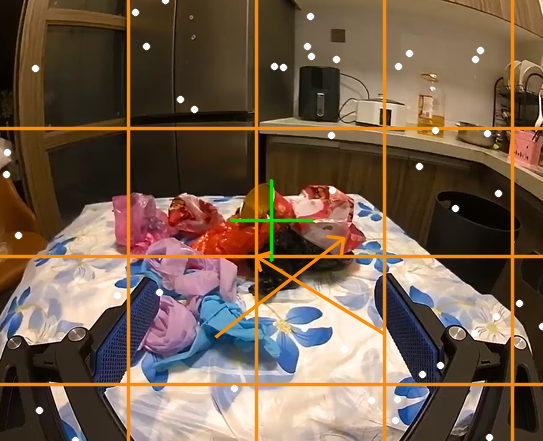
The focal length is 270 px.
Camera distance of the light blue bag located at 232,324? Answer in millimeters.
231
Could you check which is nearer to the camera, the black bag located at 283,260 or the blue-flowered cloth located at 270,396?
blue-flowered cloth
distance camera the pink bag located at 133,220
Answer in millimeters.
378
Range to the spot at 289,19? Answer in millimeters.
1160
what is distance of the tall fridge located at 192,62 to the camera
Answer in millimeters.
918
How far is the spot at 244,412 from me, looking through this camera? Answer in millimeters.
183
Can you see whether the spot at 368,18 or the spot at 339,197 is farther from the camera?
spot at 368,18
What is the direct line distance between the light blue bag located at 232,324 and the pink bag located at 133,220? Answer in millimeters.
254
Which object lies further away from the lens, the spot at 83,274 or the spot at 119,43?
spot at 119,43
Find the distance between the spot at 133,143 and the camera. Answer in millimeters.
1204
